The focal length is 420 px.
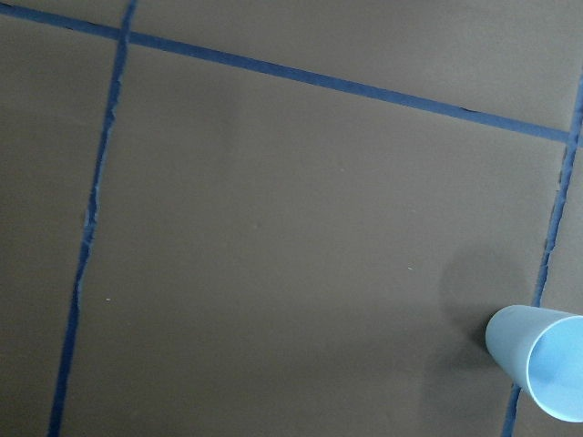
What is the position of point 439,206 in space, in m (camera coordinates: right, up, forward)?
(0.131, 0.013, 0.375)

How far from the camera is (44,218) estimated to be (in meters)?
0.368

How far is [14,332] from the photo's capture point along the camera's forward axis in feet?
1.214

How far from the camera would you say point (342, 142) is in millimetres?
372

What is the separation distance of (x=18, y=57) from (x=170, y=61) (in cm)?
13.1

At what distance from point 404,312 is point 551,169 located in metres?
0.182

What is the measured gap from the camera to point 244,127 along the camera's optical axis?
37.0 cm

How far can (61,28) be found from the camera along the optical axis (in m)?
0.363

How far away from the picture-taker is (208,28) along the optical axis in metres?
0.366

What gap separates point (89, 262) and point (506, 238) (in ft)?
1.209

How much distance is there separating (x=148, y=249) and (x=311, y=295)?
0.149 m

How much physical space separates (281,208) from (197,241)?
80mm

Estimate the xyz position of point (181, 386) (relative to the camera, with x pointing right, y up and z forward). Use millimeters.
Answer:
(-98, -147, 375)

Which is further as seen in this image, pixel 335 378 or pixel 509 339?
pixel 335 378

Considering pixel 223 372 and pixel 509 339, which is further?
pixel 223 372

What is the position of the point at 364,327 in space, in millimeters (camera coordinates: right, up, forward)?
(65, -95, 377)

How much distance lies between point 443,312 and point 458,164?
133mm

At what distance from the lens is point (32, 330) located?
370 mm

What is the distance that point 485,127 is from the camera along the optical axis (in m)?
0.374

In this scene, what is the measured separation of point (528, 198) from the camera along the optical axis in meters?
0.376
